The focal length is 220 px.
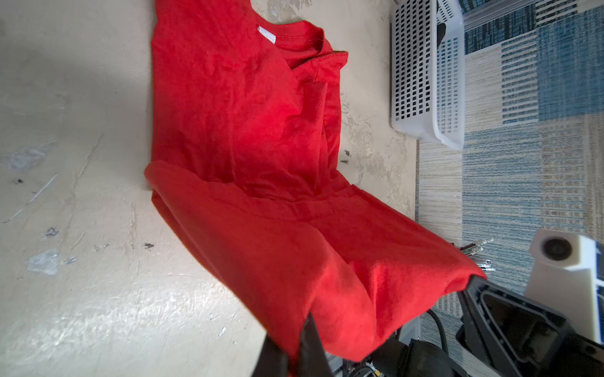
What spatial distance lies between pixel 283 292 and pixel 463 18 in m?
0.878

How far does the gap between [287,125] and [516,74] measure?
2.138ft

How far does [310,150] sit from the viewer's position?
300mm

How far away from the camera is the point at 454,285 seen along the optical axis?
0.193 meters

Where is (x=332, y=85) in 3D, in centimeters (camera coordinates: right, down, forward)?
(4.9, -16.0, 35.3)

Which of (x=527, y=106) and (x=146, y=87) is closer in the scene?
(x=146, y=87)

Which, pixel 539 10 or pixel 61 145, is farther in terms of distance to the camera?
pixel 539 10

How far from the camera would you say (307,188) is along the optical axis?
293 millimetres

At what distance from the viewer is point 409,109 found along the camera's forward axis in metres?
0.481

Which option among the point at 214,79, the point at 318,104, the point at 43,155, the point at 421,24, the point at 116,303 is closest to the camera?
the point at 43,155

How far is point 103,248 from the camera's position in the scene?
0.169 meters

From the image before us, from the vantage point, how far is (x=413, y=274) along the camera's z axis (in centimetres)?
17.6

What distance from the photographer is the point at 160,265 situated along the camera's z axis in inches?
7.77

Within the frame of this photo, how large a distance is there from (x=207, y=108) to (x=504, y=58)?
2.500ft

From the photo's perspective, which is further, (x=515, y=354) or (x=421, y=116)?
(x=421, y=116)

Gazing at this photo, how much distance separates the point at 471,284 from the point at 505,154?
552 millimetres

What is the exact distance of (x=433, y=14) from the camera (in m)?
0.434

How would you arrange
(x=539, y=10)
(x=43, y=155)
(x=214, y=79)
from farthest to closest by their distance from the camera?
(x=539, y=10) → (x=214, y=79) → (x=43, y=155)

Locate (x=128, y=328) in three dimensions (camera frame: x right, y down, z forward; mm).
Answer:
(-151, 113, 181)

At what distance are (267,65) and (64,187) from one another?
0.224m

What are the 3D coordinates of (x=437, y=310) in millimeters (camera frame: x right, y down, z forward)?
(389, 329, 649)

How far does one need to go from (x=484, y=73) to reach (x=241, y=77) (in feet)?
2.295

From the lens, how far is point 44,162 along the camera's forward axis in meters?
0.145
